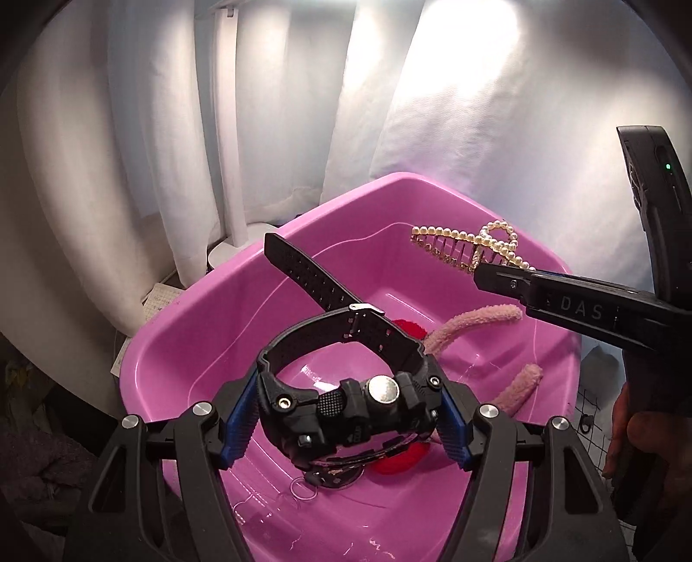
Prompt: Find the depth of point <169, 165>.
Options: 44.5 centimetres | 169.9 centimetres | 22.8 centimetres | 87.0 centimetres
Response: 22.8 centimetres

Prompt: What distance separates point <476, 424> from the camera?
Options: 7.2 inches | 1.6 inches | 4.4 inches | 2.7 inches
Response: 2.7 inches

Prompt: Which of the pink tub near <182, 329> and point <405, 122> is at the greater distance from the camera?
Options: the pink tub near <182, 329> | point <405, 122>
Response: point <405, 122>

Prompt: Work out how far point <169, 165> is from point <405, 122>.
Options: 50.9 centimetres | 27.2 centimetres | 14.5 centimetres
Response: 27.2 centimetres

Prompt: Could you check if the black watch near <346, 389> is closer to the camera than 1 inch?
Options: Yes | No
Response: No

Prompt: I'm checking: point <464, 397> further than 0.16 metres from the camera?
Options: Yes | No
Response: No

